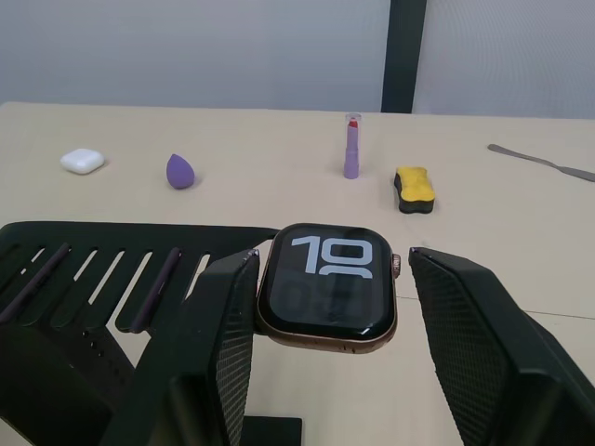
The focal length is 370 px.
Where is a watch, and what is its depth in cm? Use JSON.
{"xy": [327, 297], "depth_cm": 9.2}
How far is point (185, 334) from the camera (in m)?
0.062
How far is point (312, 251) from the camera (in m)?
0.104
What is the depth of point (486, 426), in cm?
6.4
